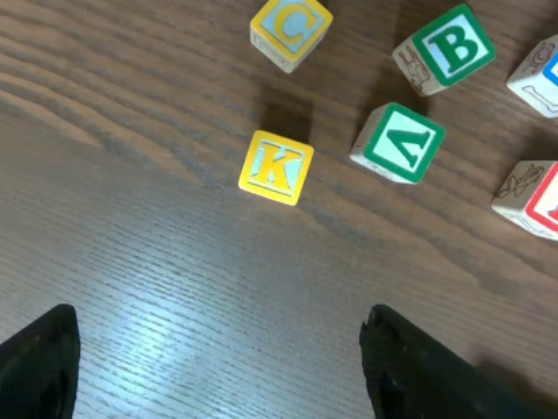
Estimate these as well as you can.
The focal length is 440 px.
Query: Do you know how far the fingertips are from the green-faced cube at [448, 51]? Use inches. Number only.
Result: 7.2
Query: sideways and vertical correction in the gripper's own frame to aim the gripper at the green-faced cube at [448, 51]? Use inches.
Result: right: 4.3, up: 1.3
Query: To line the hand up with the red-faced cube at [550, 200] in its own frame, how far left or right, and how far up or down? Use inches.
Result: right: 6.2, down: 1.1
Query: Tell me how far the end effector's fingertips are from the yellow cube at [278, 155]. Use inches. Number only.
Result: 5.1
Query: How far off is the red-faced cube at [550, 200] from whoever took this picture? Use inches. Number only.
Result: 8.1
